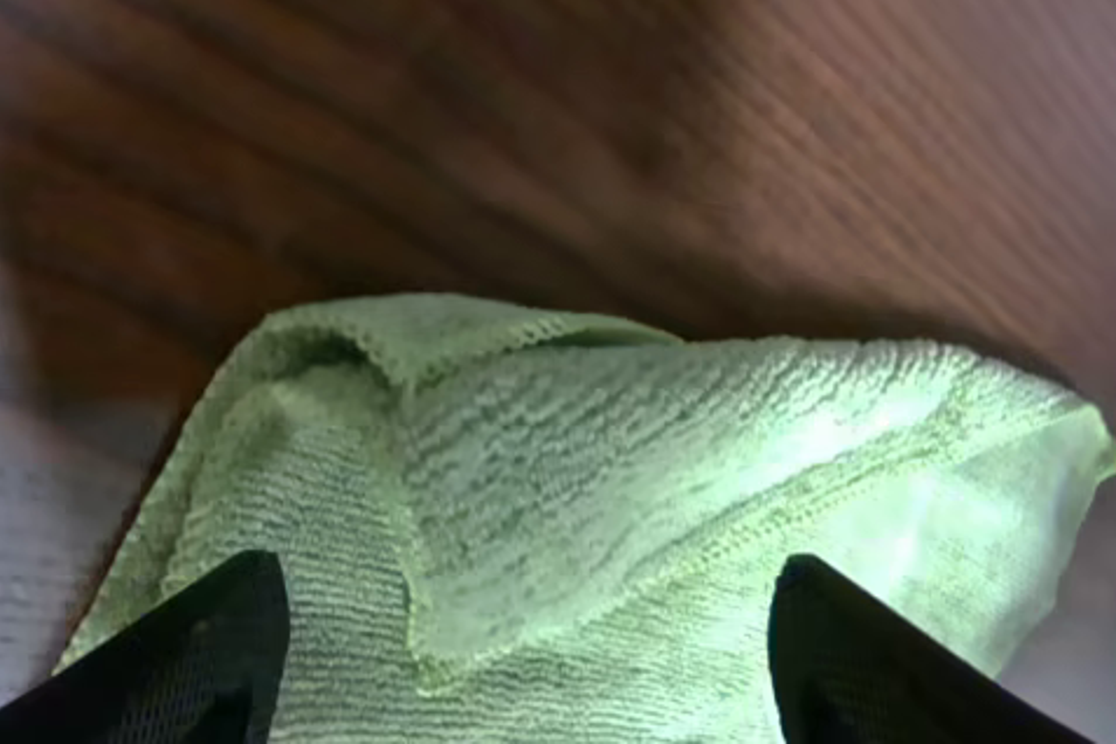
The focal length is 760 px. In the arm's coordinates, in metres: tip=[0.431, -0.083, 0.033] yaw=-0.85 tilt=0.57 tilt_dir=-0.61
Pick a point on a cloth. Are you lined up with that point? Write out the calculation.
Cloth: at (532, 483)
Spot straight below the gripper: (462, 540)
Error right in the picture ~ 0.012 m
Error up in the picture ~ 0.005 m
Picture right, in the arm's axes = (cos(yaw), sin(yaw)) = (cos(-0.85), sin(-0.85)) = (0.660, -0.751)
Picture up, in the arm's axes = (-sin(yaw), cos(yaw)) = (0.751, 0.660)
Move = error right * picture right + error up * picture up = 0.012 * (0.660, -0.751) + 0.005 * (0.751, 0.660) = (0.012, -0.006) m
Goal = tip + move = (0.431, -0.083) + (0.012, -0.006) = (0.443, -0.089) m
Distance to move = sqrt(0.012**2 + (-0.006)**2) = 0.013 m
Lined up (within 0.02 m)? 0.013 < 0.02, so yes
